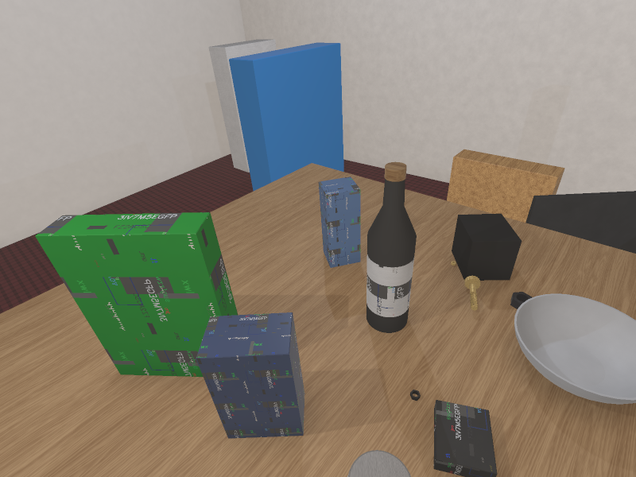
Is the bottle @ (390, 257) nearer the camera than the nut @ (519, 299) is?
Answer: yes
Is the box @ (143, 285) nearer the camera than the spot at pixel (341, 185) is?
Answer: yes
Is the spot at pixel (79, 281) nearer the camera than the spot at pixel (261, 347) is?
Answer: no
Is the spot at pixel (273, 420) nearer the camera than the spot at pixel (281, 91) is?
Answer: yes
Is the spot at pixel (170, 215) nearer the camera than the spot at pixel (101, 333) is?
Answer: yes
Work out how far the bottle @ (390, 257) is from the spot at pixel (281, 91). In mm, please. Roughly is fine.
Answer: 2091 millimetres
Work out how far the spot at pixel (101, 333) is from the box @ (143, 285). In mm, please. Roughly is fine.
Answer: 142 millimetres
